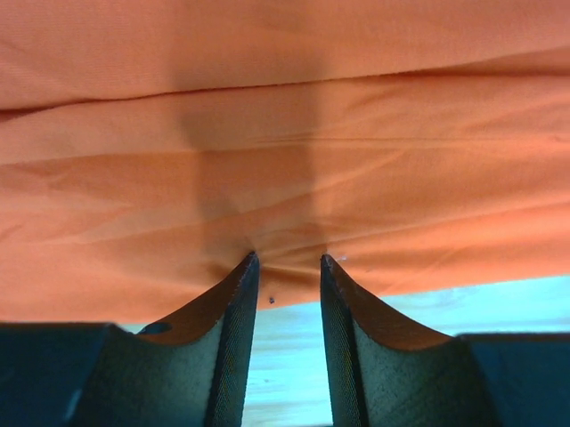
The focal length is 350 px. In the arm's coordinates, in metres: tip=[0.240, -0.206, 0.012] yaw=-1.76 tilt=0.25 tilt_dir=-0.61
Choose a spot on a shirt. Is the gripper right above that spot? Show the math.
Shirt: pixel (285, 133)
Going straight down, the gripper lands at: (288, 263)
Error right in the image: about -0.001 m
Error up in the image: about 0.059 m
Image right, in the arm's axes = (cos(yaw), sin(yaw)) = (cos(-1.76), sin(-1.76)) = (-0.188, -0.982)
Image up, in the arm's axes = (-sin(yaw), cos(yaw)) = (0.982, -0.188)
Move = error right * image right + error up * image up = -0.001 * (-0.188, -0.982) + 0.059 * (0.982, -0.188) = (0.058, -0.010) m
Goal = tip + move = (0.240, -0.206) + (0.058, -0.010) = (0.298, -0.216) m
Distance to move = sqrt(0.058^2 + (-0.010)^2) = 0.059 m
Lined up (within 0.02 m)? 0.059 >= 0.02, so no
